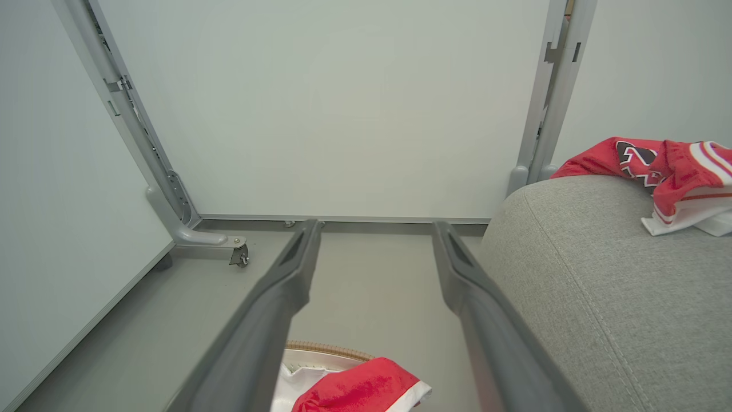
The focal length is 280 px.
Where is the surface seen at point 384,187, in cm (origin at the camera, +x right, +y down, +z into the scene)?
(4.8, -10.9, 77.1)

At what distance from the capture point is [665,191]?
0.861ft

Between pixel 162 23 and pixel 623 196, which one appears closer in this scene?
pixel 623 196

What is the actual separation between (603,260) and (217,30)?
0.804 metres

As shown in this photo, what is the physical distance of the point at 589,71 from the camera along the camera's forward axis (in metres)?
0.544

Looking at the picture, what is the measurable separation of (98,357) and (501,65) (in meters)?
1.117

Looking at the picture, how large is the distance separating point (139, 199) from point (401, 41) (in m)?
0.747

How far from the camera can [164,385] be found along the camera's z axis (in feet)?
1.838

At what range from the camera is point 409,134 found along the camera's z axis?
0.677 meters

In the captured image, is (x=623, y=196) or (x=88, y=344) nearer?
(x=623, y=196)

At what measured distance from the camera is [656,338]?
0.201 m

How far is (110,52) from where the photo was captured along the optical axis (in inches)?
25.34

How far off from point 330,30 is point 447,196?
47.8cm

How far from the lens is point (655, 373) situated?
0.612ft

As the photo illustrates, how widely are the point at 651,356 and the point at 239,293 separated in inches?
31.17

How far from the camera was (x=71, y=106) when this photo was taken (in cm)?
54.0

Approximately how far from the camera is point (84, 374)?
587 millimetres

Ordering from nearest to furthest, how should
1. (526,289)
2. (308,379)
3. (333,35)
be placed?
(526,289) → (308,379) → (333,35)

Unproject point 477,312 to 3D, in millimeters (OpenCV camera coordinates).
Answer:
(29, 22, 72)

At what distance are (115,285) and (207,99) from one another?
512 mm

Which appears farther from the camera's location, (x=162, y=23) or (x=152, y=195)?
(x=152, y=195)

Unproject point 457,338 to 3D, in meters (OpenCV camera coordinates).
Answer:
(0.192, 0.236, 0.587)

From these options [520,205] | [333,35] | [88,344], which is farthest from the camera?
[88,344]
